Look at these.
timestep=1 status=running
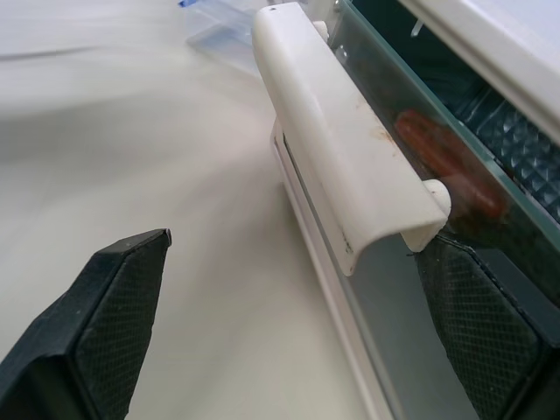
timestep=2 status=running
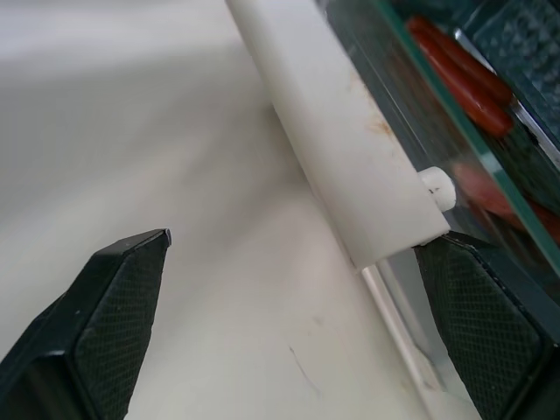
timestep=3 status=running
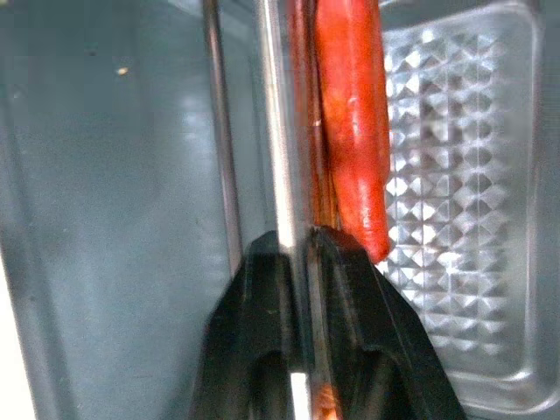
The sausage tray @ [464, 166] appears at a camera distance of 211 millimetres.
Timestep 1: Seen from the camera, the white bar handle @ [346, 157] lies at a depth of 84 millimetres.
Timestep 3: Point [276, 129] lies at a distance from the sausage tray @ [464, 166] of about 171 millimetres.
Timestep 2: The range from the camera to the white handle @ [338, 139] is 88 millimetres.
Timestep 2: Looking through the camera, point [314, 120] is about 91 millimetres away.
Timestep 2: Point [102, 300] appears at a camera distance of 63 millimetres.
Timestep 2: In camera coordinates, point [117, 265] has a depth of 70 millimetres.
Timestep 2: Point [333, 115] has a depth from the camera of 90 millimetres.
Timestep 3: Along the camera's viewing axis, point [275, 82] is 85 millimetres out.
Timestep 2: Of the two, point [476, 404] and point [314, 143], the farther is point [314, 143].
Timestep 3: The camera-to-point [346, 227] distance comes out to 107 millimetres.
